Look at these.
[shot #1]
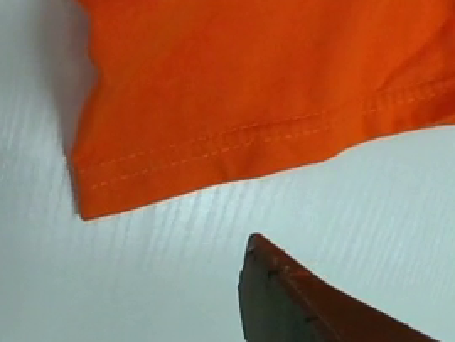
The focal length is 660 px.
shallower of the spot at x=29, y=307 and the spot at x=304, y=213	spot at x=29, y=307
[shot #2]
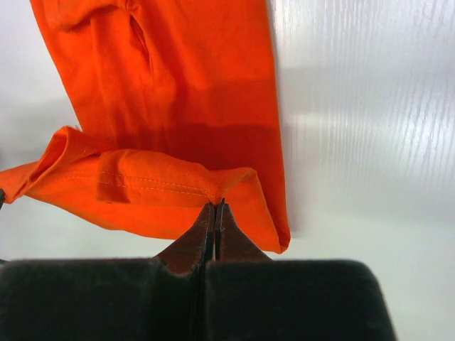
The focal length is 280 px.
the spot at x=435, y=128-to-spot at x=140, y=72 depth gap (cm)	5.0
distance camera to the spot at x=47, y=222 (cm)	41.3
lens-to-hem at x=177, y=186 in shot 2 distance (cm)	15.9
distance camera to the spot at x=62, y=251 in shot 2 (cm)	44.1
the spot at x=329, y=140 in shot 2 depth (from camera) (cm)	20.1
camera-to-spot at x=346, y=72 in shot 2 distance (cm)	17.7
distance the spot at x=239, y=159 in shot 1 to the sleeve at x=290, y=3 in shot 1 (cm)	5.2
